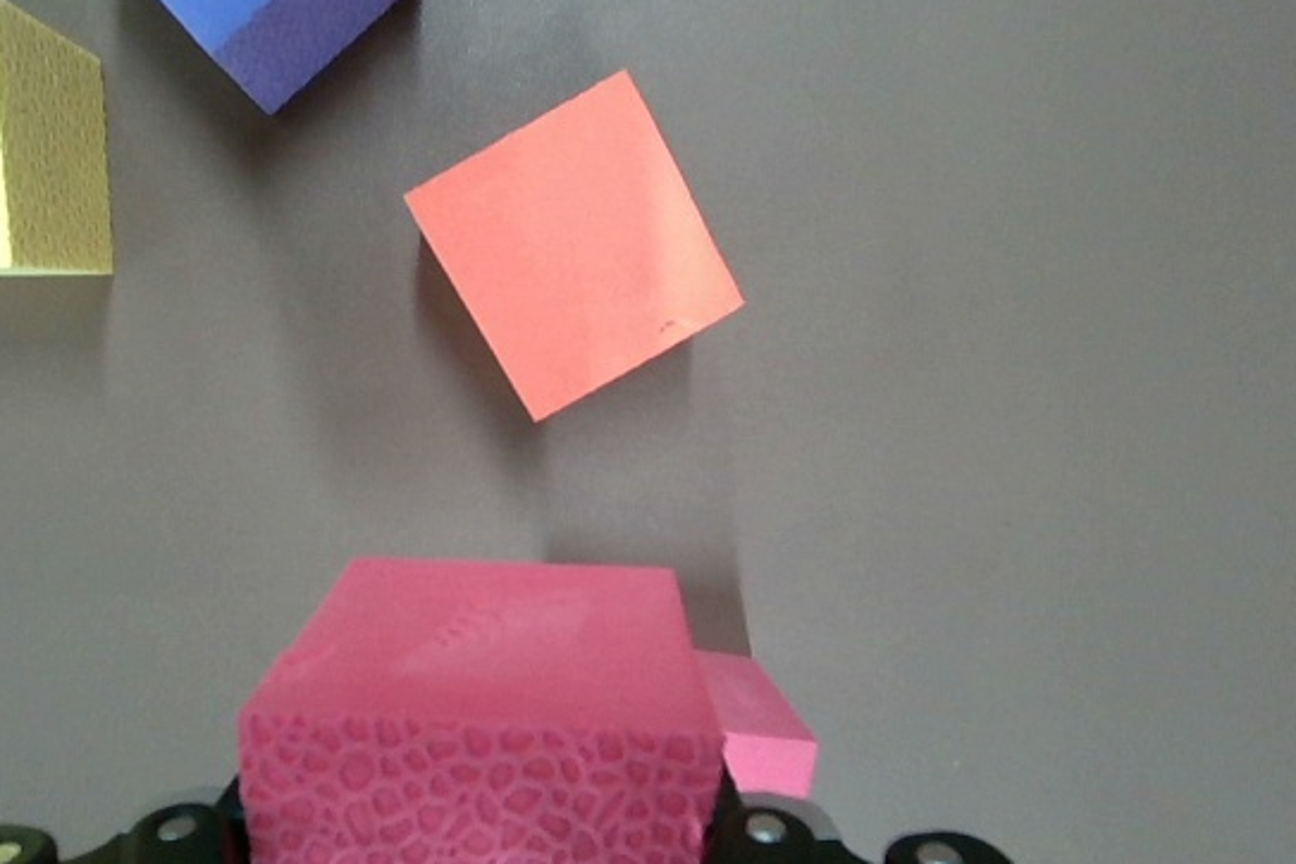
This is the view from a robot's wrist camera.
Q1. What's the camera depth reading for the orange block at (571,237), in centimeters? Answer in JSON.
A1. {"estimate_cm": 21.7}

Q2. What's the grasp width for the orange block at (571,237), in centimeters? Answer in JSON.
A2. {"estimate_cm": 5.9}

